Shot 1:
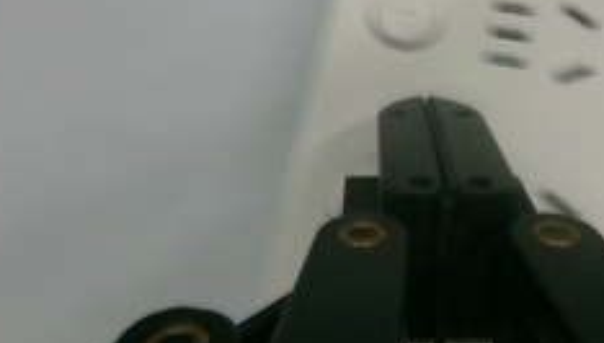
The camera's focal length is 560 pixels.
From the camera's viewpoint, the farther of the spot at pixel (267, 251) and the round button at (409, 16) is the spot at pixel (267, 251).
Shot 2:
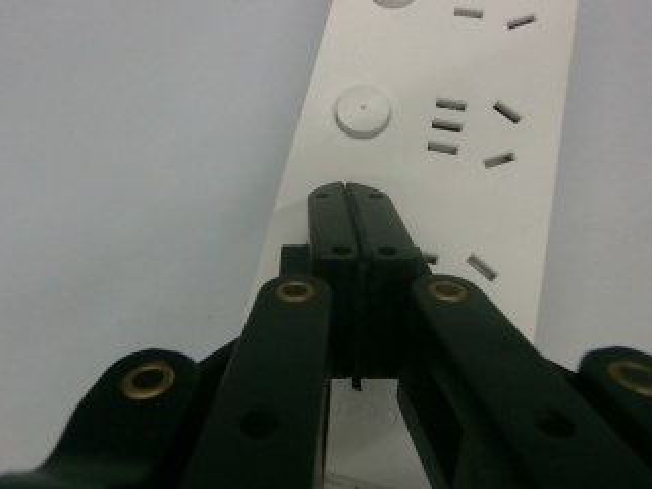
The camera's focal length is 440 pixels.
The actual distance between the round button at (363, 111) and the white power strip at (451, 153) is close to 0.025 m.
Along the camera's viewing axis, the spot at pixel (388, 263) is 0.081 m out.
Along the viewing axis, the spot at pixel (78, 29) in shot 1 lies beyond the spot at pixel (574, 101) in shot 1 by 0.076 m.
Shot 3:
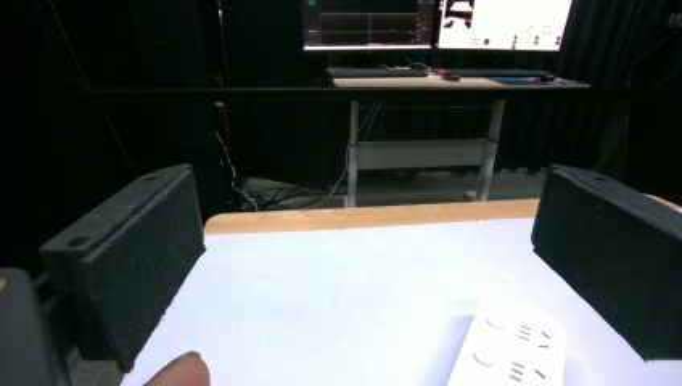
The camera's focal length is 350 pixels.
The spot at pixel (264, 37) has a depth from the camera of 1.984 m.
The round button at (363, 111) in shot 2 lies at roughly 0.116 m from the camera.
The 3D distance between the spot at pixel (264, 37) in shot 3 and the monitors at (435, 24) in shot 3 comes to 0.941 m.
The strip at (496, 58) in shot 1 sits 0.115 m from the camera.
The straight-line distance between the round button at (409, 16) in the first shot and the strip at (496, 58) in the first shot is 0.024 m.
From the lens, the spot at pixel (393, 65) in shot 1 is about 0.127 m away.
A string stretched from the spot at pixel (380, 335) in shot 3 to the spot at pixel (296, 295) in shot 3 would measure 0.101 m.
